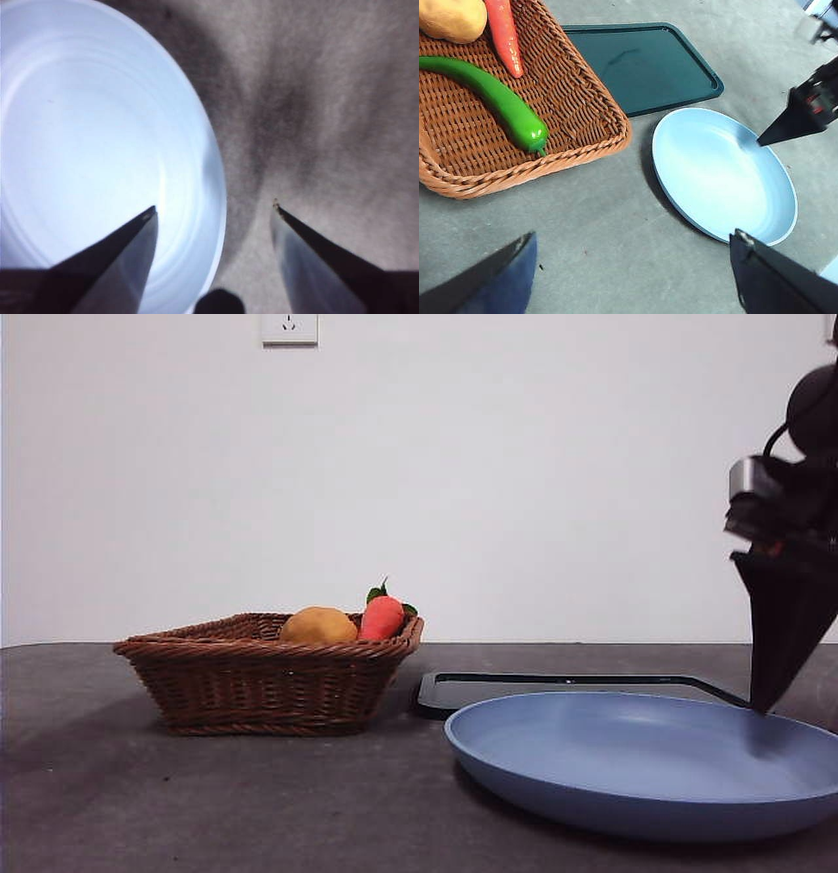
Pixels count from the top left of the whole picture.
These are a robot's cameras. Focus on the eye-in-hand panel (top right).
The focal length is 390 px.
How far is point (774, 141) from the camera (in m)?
0.510
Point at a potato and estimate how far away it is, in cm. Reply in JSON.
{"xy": [439, 4], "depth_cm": 38.8}
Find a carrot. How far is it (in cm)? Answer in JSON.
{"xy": [494, 8], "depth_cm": 42.0}
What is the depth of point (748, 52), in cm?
72.3
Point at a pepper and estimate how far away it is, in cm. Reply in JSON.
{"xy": [482, 95], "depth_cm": 38.0}
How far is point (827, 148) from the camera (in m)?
0.638
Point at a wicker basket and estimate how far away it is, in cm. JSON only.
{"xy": [448, 144], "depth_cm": 35.4}
